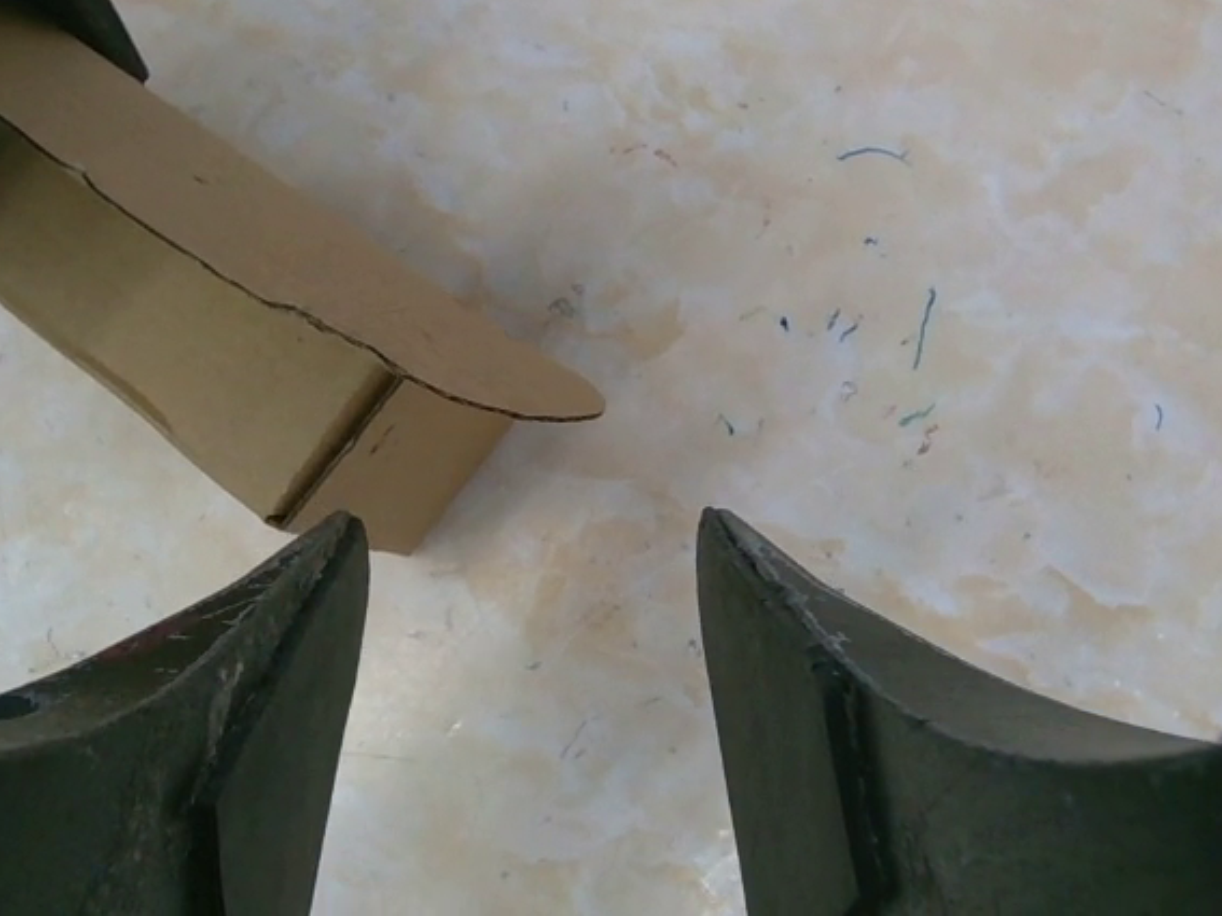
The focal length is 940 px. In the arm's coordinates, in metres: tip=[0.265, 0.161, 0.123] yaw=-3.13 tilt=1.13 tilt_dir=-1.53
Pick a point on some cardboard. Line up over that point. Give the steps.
Cardboard: at (317, 376)
Where the gripper would land: (567, 585)
Error right in the image ≈ -0.041 m
Error up in the image ≈ 0.030 m
Image right, in the arm's axes = (cos(yaw), sin(yaw)) = (cos(-3.13), sin(-3.13)) = (-1.000, -0.012)
Image up, in the arm's axes = (-sin(yaw), cos(yaw)) = (0.012, -1.000)
Move = error right × image right + error up × image up = -0.041 × (-1.000, -0.012) + 0.030 × (0.012, -1.000) = (0.041, -0.030) m
Goal = tip + move = (0.265, 0.161) + (0.041, -0.030) = (0.306, 0.131) m
Length of the move = √(0.041² + (-0.030)²) = 0.051 m
Already lined up (within 0.02 m)? 0.051 ≥ 0.02, so no
